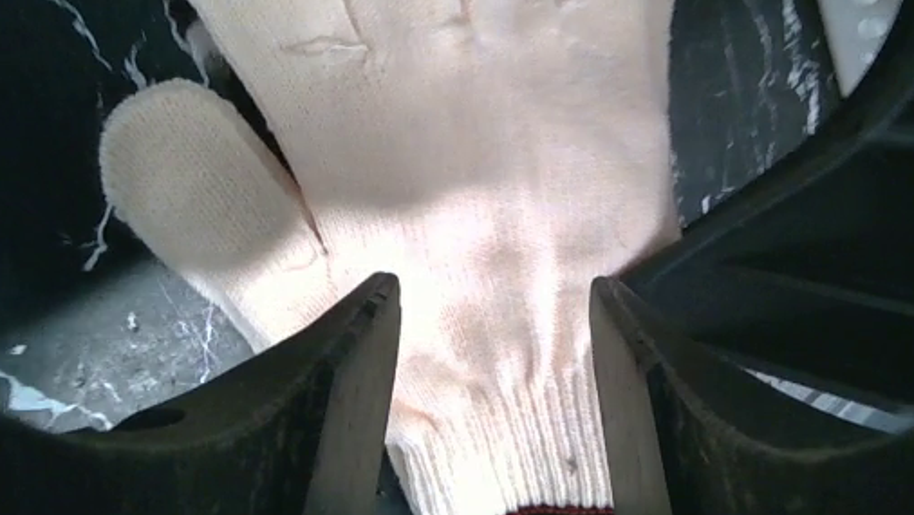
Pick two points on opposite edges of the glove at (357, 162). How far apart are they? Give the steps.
Actual size ≈ 13.5 cm
Edge pixels: (102, 162), (671, 162)
Size in pixels = 671 − 102 = 569 px
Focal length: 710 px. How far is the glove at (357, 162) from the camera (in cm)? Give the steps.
Depth = focal length × actual size ÷ size in pixels = 710 × 13.5 ÷ 569 = 16.8 cm
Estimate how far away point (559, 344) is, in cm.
19.1
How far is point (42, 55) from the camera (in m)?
0.14
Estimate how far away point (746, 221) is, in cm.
17.3
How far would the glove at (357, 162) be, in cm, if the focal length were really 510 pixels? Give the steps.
Depth = focal length × actual size ÷ size in pixels = 510 × 13.5 ÷ 569 = 12.1 cm
